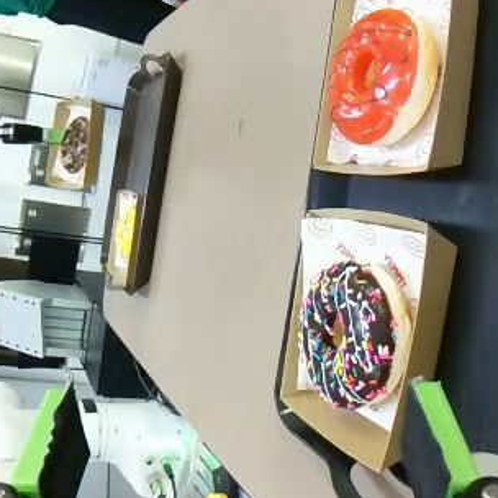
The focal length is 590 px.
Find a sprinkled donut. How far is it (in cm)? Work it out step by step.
Location: (353, 338)
Opposite edges: (345, 406), (362, 266)
Size in pixels = √((362 − 345)² + (406 − 266)²) = 141 px
Physical size ≈ 8.9 cm
Depth = focal length × physical size ÷ size in pixels = 590 × 8.9 ÷ 141 = 37.2 cm
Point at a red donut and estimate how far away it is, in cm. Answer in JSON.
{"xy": [385, 63], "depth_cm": 37.0}
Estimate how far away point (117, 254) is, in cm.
98.6
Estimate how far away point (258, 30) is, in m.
0.653
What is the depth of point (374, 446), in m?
0.334
